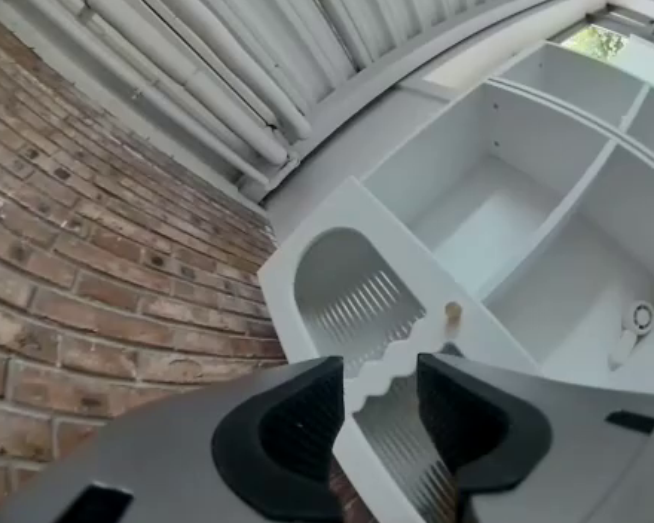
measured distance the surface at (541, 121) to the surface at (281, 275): 63.1 cm.
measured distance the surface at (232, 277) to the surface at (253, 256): 18.4 cm.
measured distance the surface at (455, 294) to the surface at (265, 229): 94.9 cm.
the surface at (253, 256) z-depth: 80.9 cm.
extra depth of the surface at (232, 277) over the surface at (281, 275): 17.6 cm.
